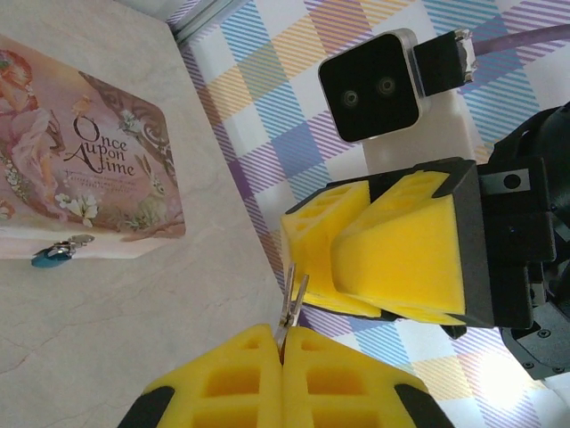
* **viewer distance to the silver shackle @ column 56, row 254:** 313 millimetres
* **the point at column 92, row 193 distance from viewpoint:** 320 millimetres
* **depth of the point at column 481, row 121:** 572 millimetres
* **the point at column 127, row 100 observed depth:** 401 millimetres
* **measured depth of the point at column 43, row 96:** 312 millimetres
* **Euclidean the point at column 472, row 299–the silver shackle @ column 56, row 254:** 334 millimetres
* **the point at column 466, row 303 range from camera:** 95 millimetres
* **deeper of the point at column 472, row 299 and the point at column 59, row 49:** The point at column 59, row 49
